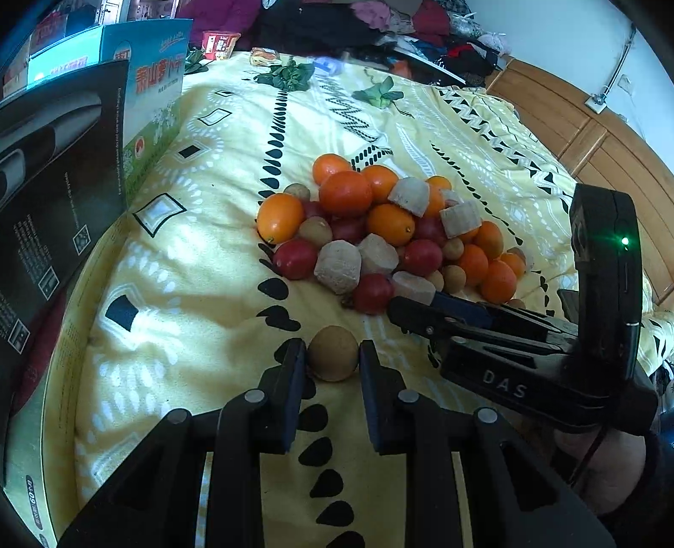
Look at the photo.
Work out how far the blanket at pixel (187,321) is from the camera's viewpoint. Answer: Maybe 0.115 meters.
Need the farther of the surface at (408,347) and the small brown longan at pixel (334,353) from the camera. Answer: I think the surface at (408,347).
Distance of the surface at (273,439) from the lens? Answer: I'd estimate 0.062 meters.
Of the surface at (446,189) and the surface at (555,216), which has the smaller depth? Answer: Should be the surface at (446,189).
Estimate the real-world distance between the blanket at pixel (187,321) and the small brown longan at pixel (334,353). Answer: It's about 0.075 meters.
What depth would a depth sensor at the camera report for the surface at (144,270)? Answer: The surface at (144,270) sits about 0.127 meters away.
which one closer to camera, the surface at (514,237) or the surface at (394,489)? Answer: It looks like the surface at (394,489) is nearer.
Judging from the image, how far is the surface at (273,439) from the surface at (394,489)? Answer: It's about 0.074 meters.
